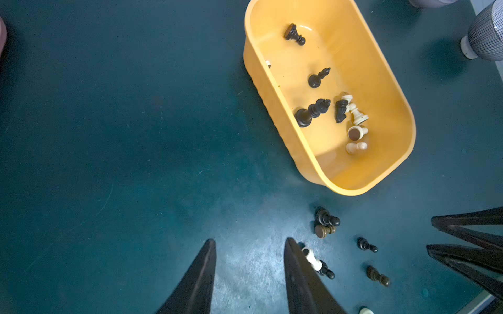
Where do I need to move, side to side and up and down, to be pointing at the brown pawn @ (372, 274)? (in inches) 6.8in right and 6.5in down
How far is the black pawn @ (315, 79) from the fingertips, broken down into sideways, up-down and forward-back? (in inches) 3.9in right, 2.4in up and 8.6in forward
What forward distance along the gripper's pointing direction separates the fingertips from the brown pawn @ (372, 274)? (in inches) About 3.4in
